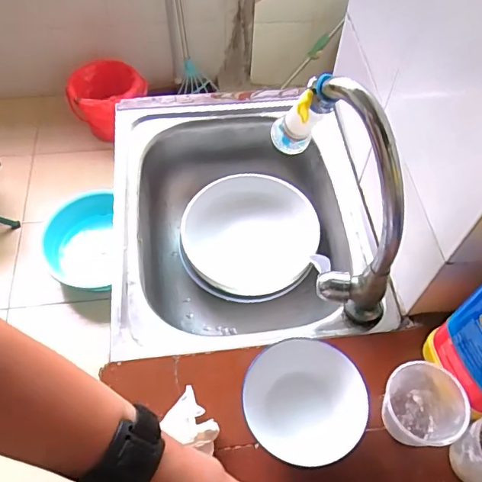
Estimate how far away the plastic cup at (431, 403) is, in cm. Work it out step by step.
Opposite edges: (381, 405), (470, 406)
Physical size ≈ 8.3 cm
Size in the image = √((470 − 381)² + (406 − 405)²) = 89 px
Focal length ≈ 480 px
Depth = focal length × physical size / size in the image = 480 × 8.3 / 89 = 44.8 cm
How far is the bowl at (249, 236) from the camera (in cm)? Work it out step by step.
Opposite edges: (180, 236), (320, 236)
Physical size ≈ 20.1 cm
Size in the image = 320 − 180 = 140 px
Depth = focal length × physical size / size in the image = 480 × 20.1 / 140 = 68.9 cm
